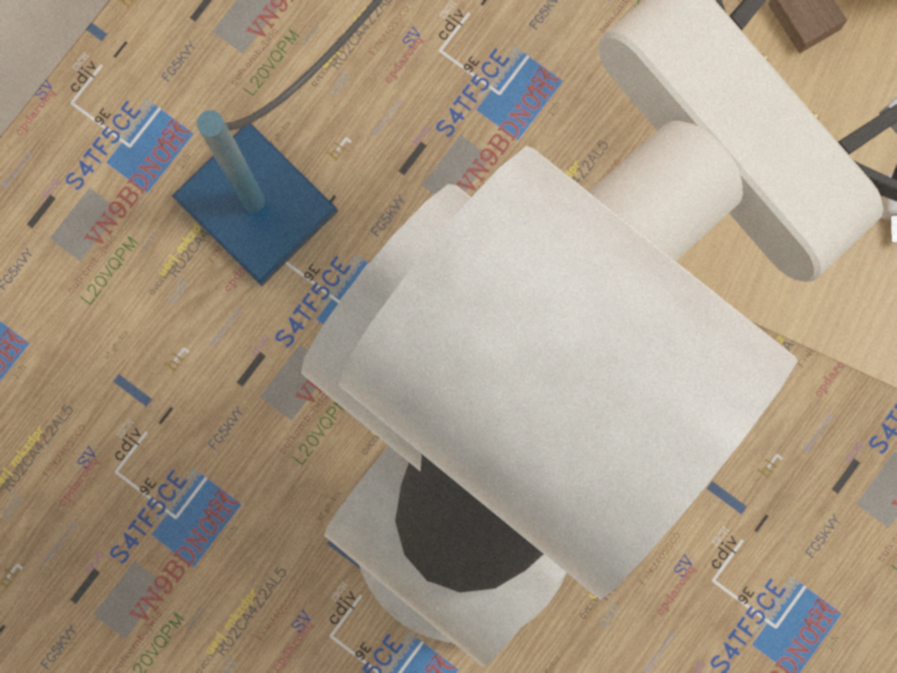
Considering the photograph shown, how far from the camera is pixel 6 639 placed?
3.735 feet

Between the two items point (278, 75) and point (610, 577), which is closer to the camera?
point (610, 577)

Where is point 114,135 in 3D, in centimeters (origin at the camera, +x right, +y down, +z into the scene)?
(-21.5, -13.0, 117.9)

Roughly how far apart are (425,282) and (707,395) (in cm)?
9.2

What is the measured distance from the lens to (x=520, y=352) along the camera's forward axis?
55.2 cm

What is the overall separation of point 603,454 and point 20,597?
26.81 inches

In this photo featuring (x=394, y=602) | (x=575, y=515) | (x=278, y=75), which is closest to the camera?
(x=575, y=515)

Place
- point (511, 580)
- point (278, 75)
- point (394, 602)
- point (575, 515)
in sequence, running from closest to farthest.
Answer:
point (575, 515) → point (511, 580) → point (394, 602) → point (278, 75)

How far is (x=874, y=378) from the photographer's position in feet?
3.788

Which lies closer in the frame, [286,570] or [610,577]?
[610,577]

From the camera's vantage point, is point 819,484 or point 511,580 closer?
point 511,580

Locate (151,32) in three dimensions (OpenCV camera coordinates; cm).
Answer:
(-19.3, -19.7, 118.8)

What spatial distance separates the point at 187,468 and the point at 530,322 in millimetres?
634

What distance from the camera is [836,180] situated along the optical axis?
2.619 ft

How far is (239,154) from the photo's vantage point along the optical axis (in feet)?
3.366

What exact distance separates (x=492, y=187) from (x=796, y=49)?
66.5cm

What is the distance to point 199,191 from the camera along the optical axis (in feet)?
3.802

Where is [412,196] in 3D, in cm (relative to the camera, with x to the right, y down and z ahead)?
(-2.3, -9.0, 117.3)

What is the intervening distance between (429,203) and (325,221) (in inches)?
17.31

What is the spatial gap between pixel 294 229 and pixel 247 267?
0.126 feet

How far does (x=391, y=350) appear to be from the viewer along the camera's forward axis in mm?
565

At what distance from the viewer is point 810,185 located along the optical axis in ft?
2.607

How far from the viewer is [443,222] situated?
725 millimetres
